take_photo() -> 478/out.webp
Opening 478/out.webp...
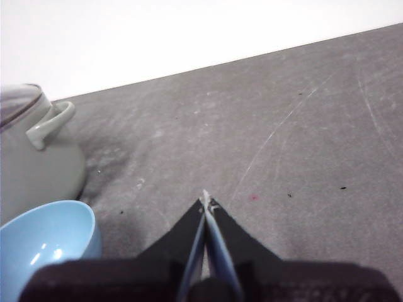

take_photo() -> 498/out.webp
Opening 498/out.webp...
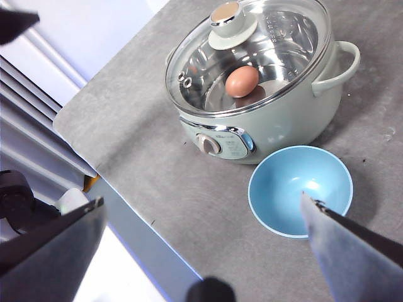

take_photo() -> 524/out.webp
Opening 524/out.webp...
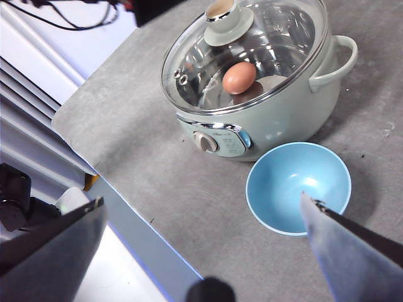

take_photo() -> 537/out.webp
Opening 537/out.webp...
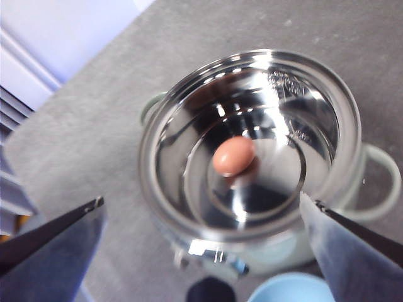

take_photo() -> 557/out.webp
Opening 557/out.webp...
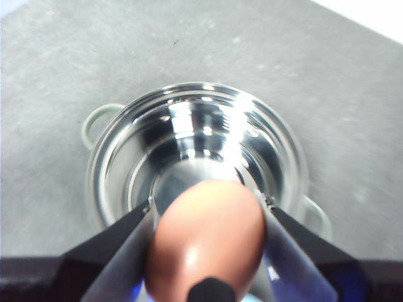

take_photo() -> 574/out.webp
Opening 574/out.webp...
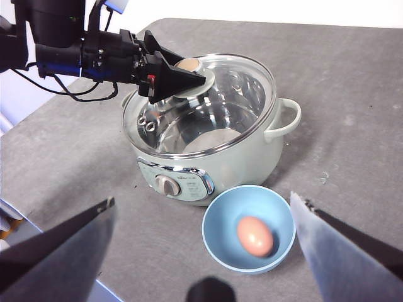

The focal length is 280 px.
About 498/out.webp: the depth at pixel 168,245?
About 17.2 in.
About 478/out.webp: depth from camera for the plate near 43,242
Depth: 11.4 in.
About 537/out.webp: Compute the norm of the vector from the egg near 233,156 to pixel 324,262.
The distance is about 9.5 in.
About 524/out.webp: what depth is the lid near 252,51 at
It's 18.9 in away.
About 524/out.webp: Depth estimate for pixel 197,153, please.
19.8 in from the camera.
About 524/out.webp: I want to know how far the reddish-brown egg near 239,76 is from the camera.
17.2 in from the camera.
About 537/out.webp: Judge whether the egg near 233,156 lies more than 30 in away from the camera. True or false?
False.
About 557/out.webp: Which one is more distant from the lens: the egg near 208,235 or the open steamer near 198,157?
The open steamer, I'd say.
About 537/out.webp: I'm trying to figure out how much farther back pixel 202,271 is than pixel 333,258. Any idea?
Around 10.7 in, I think.
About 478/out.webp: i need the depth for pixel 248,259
Its depth is about 3.1 in.
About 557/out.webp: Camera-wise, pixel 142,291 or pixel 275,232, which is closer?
Looks like pixel 275,232.
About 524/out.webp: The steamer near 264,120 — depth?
Around 13.5 in.
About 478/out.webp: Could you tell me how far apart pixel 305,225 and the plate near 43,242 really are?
Approximately 10.1 in.
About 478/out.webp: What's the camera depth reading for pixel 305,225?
10.1 in from the camera.
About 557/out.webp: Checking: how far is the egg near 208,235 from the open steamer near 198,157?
13.3 in or so.
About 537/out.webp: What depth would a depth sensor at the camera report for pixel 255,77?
I'd estimate 13.9 in.
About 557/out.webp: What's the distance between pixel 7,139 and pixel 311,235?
My estimate is 20.9 in.
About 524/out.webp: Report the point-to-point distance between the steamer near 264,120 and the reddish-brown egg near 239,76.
Around 4.8 in.
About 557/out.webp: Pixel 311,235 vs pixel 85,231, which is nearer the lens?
Should be pixel 311,235.
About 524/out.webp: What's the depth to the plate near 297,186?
About 15.0 in.
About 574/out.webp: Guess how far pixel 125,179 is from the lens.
It's roughly 21.5 in from the lens.
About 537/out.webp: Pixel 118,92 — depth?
About 24.9 in from the camera.
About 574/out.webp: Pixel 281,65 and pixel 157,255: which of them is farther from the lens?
Pixel 281,65, I'd say.
